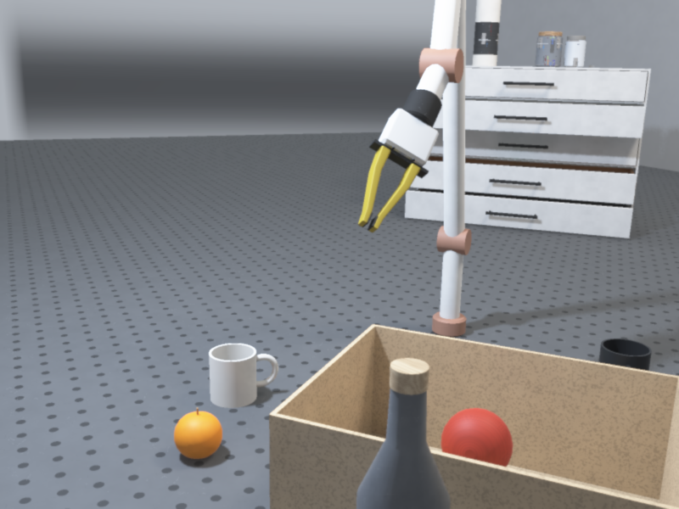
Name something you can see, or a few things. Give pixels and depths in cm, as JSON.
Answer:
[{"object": "mug", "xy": [236, 375], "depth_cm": 110.6}]

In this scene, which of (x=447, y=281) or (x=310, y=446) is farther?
(x=447, y=281)

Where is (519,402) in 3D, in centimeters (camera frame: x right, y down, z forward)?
(23.8, 19.6, 94.1)

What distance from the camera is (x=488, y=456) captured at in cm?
79.3

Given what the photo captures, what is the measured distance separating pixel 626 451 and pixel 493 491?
327mm

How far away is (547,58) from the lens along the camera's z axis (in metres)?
2.52

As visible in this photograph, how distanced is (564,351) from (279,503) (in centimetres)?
78.8

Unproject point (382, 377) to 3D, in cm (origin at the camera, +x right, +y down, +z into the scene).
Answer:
(6.1, 17.5, 101.6)

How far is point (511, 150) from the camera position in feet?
8.27

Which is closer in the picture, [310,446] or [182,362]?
[310,446]

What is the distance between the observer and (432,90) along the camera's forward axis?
1.06 meters

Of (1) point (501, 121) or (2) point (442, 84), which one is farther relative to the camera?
(1) point (501, 121)

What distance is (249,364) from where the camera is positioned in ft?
3.66

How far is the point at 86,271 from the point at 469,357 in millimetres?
1208

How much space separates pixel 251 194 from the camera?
2950 mm

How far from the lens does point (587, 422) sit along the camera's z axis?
35.81 inches

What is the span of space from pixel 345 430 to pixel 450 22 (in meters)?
0.69

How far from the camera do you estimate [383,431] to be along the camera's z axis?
1036mm
